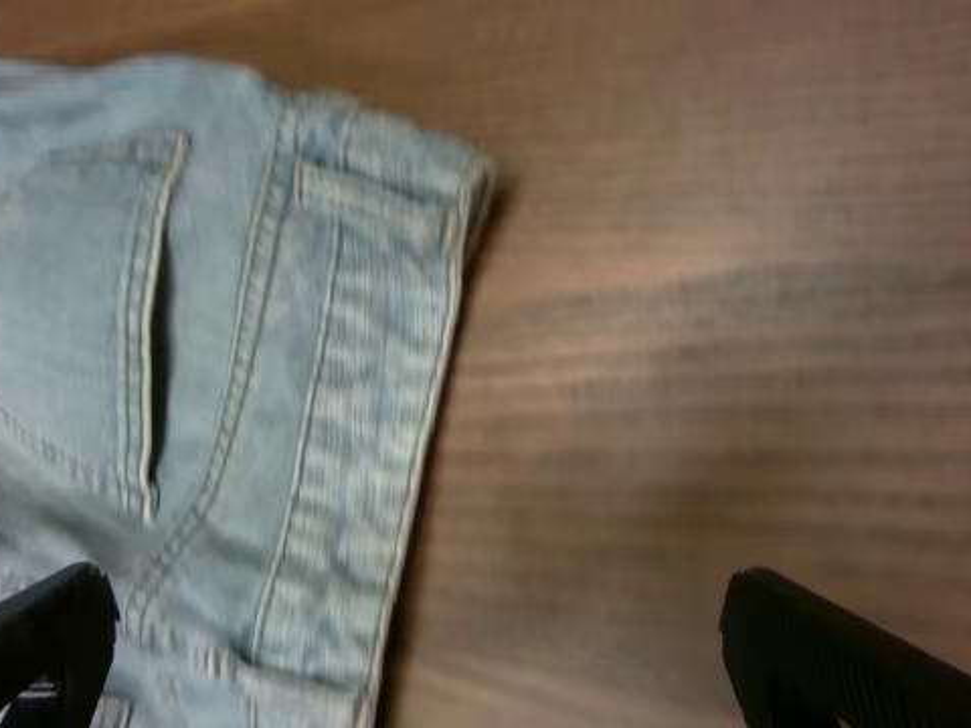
If you faced the camera, which of your ears, right or left, would be farther from the back pocket?
Answer:
left
Which way should the camera turn, left or right, for the back pocket to still be visible after whatever is at the centre of the current view has left the frame?
Answer:
left
